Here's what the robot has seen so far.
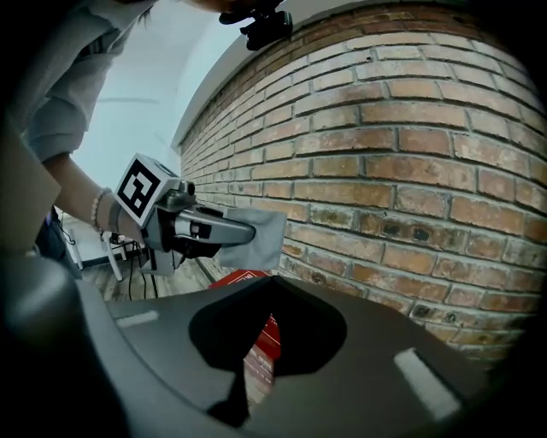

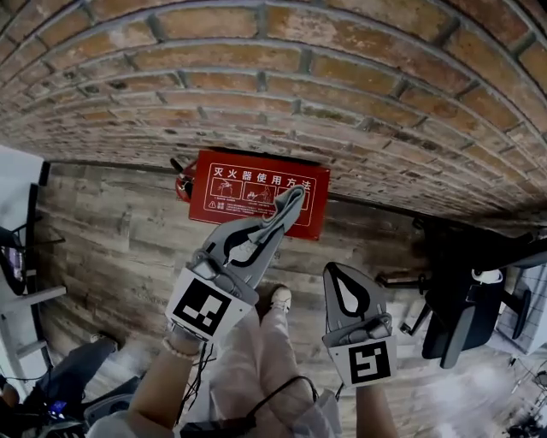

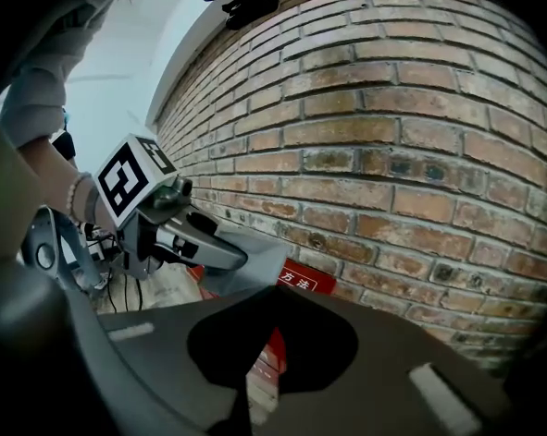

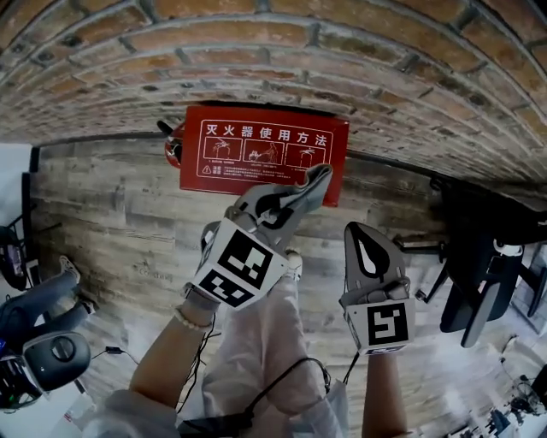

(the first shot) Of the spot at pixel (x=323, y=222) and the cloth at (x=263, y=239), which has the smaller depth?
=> the cloth at (x=263, y=239)
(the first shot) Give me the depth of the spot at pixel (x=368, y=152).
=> around 0.213m
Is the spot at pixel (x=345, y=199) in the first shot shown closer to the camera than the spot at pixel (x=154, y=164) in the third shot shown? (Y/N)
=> N
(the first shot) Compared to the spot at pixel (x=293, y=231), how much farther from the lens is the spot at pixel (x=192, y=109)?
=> around 0.302m
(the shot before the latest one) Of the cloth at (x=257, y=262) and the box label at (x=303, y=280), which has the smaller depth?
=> the cloth
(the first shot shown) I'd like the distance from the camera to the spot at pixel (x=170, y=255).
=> around 0.141m
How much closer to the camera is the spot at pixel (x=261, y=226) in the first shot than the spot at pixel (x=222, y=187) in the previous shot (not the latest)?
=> 0.320m
